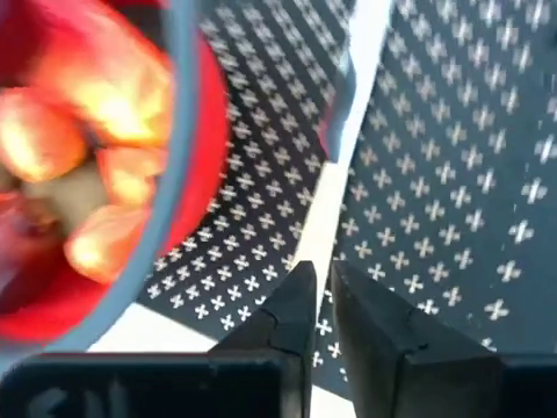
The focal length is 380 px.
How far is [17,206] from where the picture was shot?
0.495ft

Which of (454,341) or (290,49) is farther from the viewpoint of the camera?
(290,49)

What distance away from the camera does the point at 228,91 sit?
0.186m

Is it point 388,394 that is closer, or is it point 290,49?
point 388,394

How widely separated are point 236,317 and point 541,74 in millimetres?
167

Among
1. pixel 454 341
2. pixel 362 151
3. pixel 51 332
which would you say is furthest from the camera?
pixel 362 151

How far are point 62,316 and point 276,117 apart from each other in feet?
0.401

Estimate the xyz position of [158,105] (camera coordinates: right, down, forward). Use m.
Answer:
(-0.046, -0.040, 0.146)

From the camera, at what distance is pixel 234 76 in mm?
184

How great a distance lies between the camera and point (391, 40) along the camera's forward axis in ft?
0.509

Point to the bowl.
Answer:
(28, 174)

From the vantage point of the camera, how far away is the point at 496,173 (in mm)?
141

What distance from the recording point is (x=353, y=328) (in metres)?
0.081

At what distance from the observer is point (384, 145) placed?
158 millimetres

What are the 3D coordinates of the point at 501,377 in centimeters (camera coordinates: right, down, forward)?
(2.1, 1.6, 3.4)

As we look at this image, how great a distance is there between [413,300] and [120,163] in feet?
0.427

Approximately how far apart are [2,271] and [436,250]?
0.559 ft

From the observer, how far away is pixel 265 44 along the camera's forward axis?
177 millimetres
